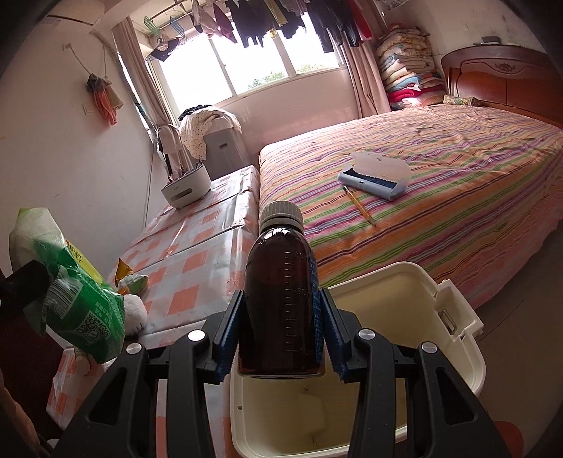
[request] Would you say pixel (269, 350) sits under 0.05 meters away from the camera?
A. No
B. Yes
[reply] A. No
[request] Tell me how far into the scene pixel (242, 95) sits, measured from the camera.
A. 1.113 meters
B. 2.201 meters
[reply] B. 2.201 meters
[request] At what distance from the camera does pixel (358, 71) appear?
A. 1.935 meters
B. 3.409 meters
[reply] A. 1.935 meters
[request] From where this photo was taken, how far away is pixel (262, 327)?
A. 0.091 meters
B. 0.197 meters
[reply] A. 0.091 meters
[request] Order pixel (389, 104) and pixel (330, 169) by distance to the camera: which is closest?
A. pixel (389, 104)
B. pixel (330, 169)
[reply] B. pixel (330, 169)
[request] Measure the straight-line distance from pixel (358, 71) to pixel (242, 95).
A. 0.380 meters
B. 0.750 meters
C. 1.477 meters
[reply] C. 1.477 meters
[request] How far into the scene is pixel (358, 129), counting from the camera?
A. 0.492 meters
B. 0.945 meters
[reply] B. 0.945 meters
